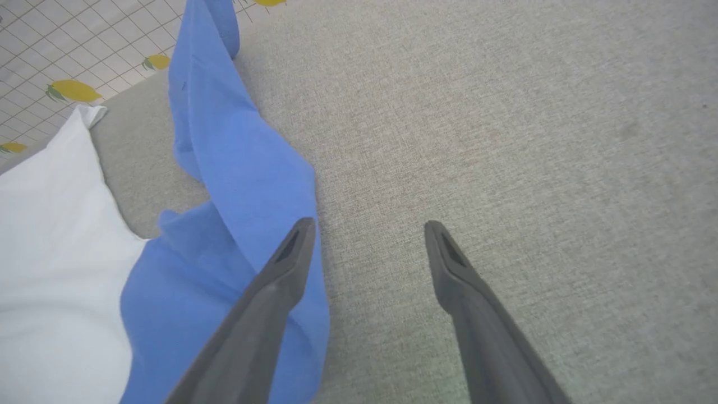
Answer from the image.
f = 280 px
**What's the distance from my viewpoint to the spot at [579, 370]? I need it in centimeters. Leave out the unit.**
10

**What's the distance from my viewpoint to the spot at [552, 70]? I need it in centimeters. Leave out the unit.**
15

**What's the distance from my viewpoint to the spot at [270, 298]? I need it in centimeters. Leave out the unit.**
7

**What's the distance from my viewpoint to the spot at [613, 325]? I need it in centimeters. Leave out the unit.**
10

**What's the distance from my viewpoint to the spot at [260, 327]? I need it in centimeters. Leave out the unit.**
7

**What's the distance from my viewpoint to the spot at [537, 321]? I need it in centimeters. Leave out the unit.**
11

